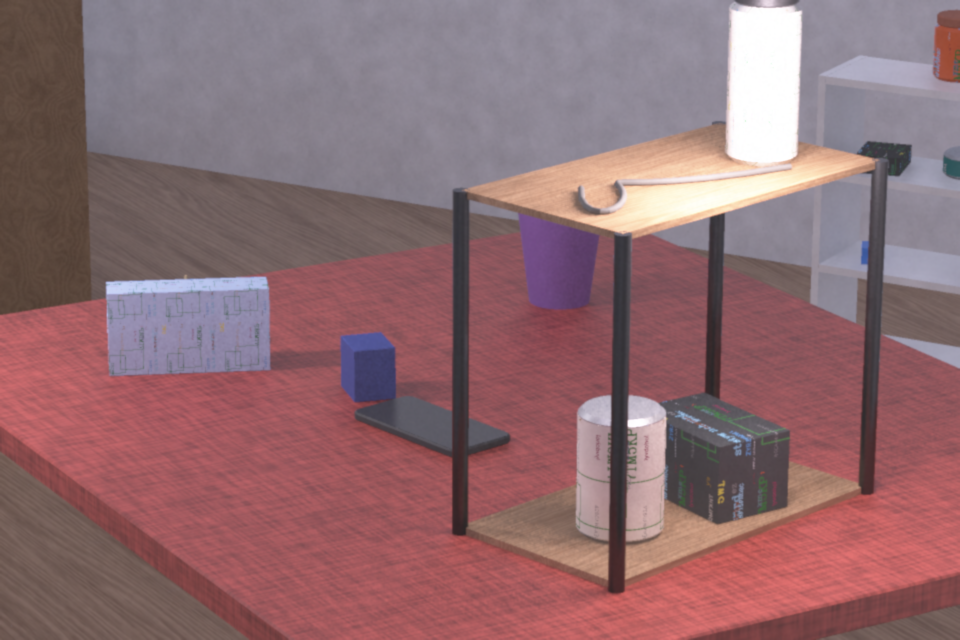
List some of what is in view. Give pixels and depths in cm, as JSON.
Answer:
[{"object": "box", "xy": [188, 326], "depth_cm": 319.5}, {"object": "block", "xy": [368, 367], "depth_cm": 312.2}]

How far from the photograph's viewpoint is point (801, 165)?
9.172 ft

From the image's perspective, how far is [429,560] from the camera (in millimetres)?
2745

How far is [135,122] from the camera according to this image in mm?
7354

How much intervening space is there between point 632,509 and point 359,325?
67.5cm

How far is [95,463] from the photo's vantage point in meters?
2.966

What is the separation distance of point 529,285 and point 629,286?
2.715 ft

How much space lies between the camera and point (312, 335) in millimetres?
3327

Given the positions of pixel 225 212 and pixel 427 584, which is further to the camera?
pixel 225 212

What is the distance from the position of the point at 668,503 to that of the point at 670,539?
8.6cm

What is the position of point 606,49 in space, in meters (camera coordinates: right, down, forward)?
(0.257, -0.550, 6.704)

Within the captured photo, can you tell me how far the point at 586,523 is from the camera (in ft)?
9.087

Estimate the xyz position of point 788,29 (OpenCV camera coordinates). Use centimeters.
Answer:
(25.8, -24.3, 275.5)

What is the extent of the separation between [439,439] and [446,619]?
0.404 meters

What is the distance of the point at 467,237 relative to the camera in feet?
8.932

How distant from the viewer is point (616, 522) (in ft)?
8.726
